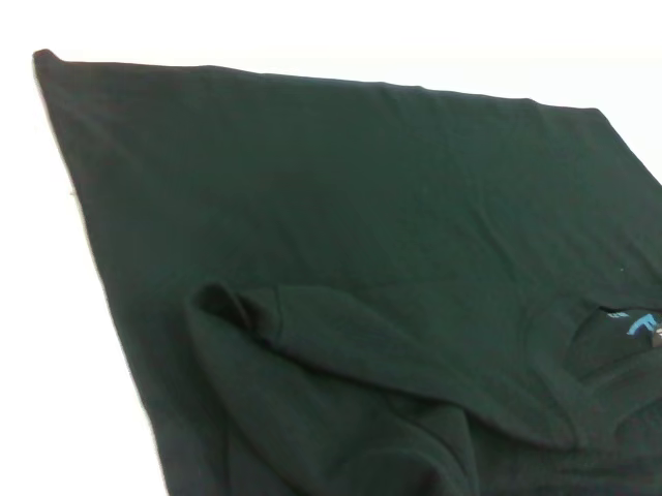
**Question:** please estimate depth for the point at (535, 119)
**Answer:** 56.4 centimeters.

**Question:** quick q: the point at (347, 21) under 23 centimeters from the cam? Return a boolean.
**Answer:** False

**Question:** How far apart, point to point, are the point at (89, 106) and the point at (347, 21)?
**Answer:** 26.9 centimeters.

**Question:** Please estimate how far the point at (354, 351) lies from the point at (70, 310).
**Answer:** 12.5 centimeters.

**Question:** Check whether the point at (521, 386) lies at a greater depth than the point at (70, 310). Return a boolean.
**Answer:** True

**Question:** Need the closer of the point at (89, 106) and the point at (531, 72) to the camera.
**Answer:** The point at (89, 106).

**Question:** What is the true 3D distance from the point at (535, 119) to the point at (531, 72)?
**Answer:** 9.2 centimeters.

